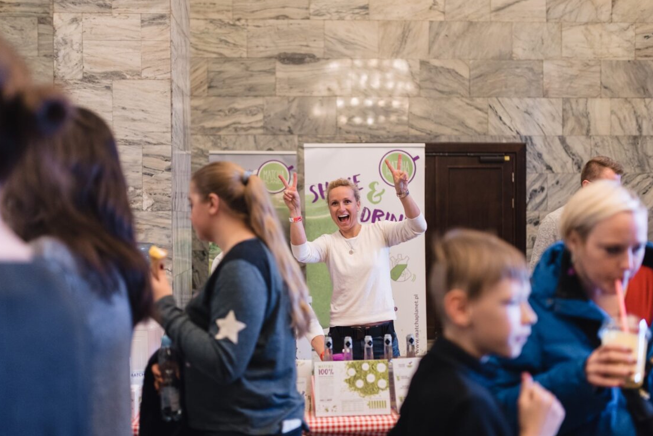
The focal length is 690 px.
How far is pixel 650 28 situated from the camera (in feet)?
23.7

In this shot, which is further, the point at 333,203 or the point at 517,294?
the point at 333,203

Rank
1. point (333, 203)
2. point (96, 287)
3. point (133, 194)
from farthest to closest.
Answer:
1. point (133, 194)
2. point (333, 203)
3. point (96, 287)

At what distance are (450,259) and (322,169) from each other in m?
5.24

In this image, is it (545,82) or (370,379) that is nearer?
(370,379)

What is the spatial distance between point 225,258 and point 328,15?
5642mm

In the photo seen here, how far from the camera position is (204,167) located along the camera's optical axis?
6.76 ft

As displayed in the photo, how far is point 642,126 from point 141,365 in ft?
19.6

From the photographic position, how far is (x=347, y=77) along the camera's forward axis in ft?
23.2

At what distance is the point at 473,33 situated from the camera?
7146 millimetres

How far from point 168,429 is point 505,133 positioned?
228 inches

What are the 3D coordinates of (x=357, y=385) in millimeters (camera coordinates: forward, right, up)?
(3018, 135, -734)

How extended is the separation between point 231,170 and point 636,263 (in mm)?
1114

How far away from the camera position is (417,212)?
384 cm

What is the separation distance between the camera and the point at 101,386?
3.55ft

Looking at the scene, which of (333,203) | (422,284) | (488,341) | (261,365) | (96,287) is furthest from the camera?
(422,284)

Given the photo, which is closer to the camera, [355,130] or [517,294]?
[517,294]

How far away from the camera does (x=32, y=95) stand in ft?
2.77

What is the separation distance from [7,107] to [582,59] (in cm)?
721

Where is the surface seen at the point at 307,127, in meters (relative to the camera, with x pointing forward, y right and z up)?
(7.03, -0.19, 0.92)

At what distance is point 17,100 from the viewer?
2.73 feet

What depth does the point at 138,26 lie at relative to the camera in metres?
5.01

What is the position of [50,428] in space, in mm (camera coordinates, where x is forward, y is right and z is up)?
(897, -357, -272)
